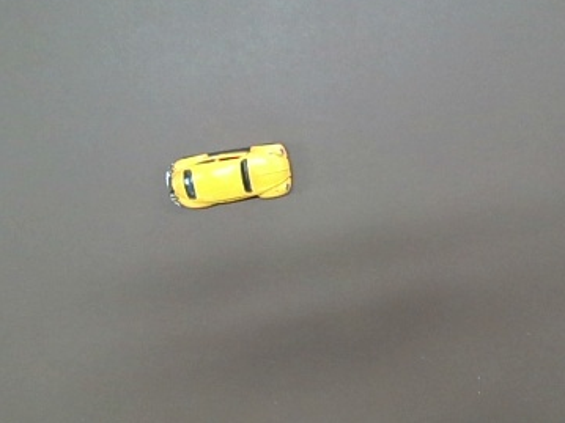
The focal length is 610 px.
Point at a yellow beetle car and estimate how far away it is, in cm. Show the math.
Position in the image: (205, 180)
Endpoints: (167, 185), (291, 168)
Size in the image = √((291 − 167)² + (185 − 168)²) = 125 px
Real size ≈ 11.0 cm
Distance from the camera = focal length × real size / size in the image = 610 × 11.0 / 125 = 53.7 cm
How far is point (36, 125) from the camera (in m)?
0.542
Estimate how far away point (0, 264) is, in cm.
56.5
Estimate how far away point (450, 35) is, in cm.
53.9
